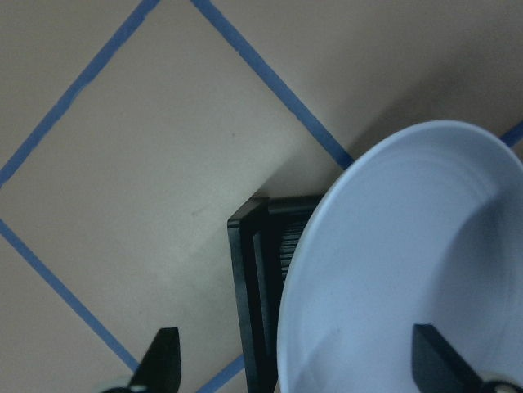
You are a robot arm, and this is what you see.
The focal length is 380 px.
The move that takes the tool tip to the plate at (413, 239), in its own frame, is 7.2 cm right, 2.8 cm up and 5.9 cm forward.
